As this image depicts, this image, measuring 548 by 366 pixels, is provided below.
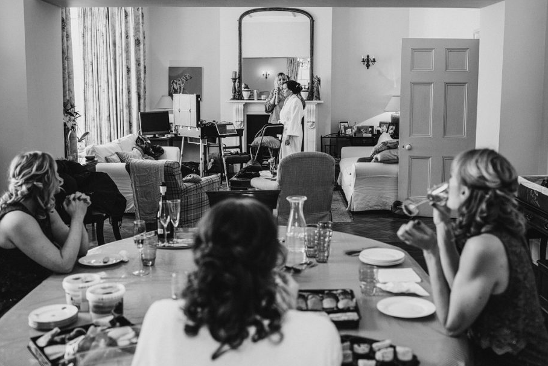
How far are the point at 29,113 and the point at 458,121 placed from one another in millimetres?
4371

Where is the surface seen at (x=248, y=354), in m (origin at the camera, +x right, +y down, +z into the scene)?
(-0.05, 0.33, 1.16)

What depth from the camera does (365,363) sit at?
1533mm

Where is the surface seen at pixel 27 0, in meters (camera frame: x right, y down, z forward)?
(-1.98, -1.47, 4.90)

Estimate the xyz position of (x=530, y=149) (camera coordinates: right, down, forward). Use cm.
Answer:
(220, -29, 521)

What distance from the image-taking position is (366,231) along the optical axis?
6.29m

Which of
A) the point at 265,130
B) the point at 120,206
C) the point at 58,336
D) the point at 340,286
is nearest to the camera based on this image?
the point at 58,336

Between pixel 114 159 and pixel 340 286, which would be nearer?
pixel 340 286

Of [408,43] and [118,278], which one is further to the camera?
[408,43]

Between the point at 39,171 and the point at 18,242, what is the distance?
290 millimetres

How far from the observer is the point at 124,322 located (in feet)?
5.76

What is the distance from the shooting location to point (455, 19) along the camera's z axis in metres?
8.54

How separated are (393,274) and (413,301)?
33cm

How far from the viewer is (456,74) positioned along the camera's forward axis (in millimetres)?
6583

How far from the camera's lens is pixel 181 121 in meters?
10.6

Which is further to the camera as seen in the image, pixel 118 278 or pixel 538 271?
pixel 538 271

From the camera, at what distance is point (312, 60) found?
1135cm

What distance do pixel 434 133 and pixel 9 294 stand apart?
5197mm

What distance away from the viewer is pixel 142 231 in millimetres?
2489

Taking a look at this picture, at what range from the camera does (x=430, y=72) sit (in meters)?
6.63

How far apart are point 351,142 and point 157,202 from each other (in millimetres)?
6128

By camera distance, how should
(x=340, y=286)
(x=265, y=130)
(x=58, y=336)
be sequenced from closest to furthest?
1. (x=58, y=336)
2. (x=340, y=286)
3. (x=265, y=130)

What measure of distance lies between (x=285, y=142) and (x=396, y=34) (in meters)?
4.12
